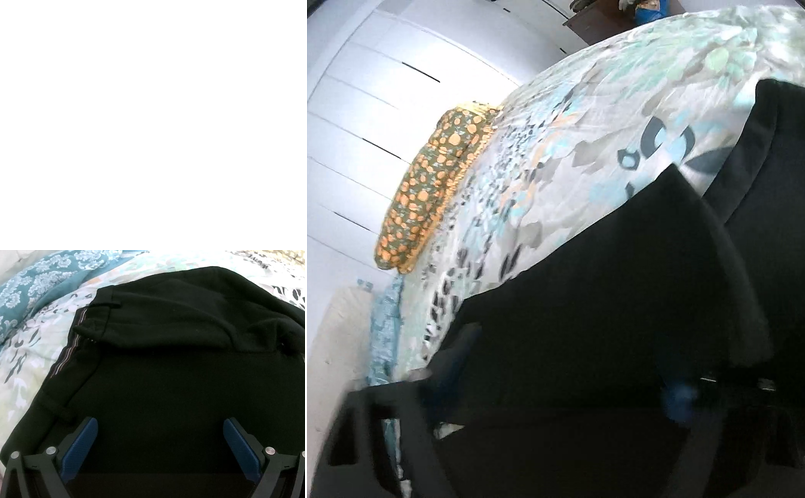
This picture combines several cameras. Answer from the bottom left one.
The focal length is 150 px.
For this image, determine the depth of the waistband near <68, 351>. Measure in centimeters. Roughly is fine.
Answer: About 16 centimeters
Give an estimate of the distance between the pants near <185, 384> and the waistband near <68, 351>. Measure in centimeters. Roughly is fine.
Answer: About 14 centimeters
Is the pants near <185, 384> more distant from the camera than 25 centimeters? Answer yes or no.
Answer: No
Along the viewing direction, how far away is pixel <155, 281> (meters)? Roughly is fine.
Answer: About 0.22 meters
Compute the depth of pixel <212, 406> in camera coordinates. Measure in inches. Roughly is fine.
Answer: About 4 inches
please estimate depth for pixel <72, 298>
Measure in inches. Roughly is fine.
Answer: About 11 inches
